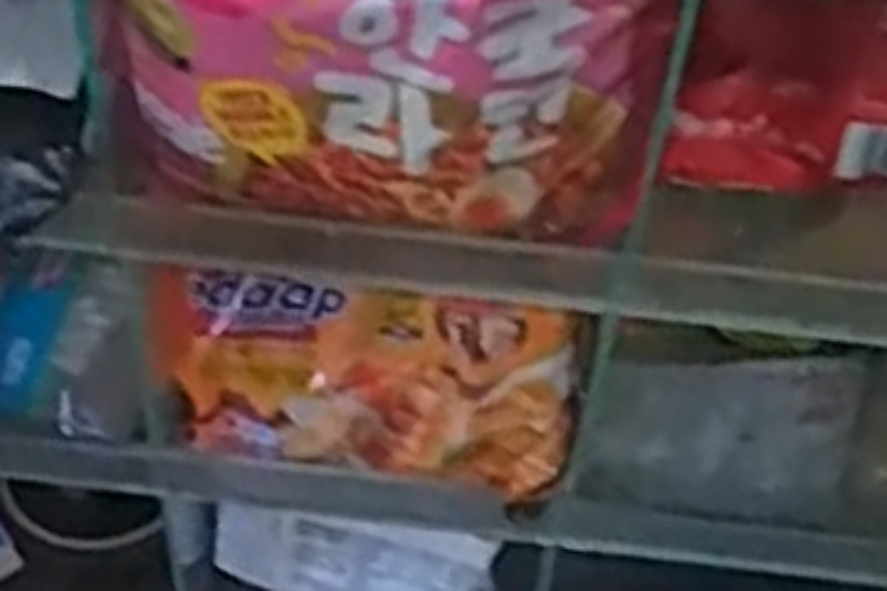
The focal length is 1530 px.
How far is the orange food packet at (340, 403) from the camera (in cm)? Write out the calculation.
Edges: (157, 362), (577, 411)
Actual span ≈ 13.1 cm
Apparent span = √((577 - 157)² + (411 - 362)²) = 423 px
Distance from the camera = focal length × actual span / apparent span = 1530 × 13.1 / 423 = 47.4 cm
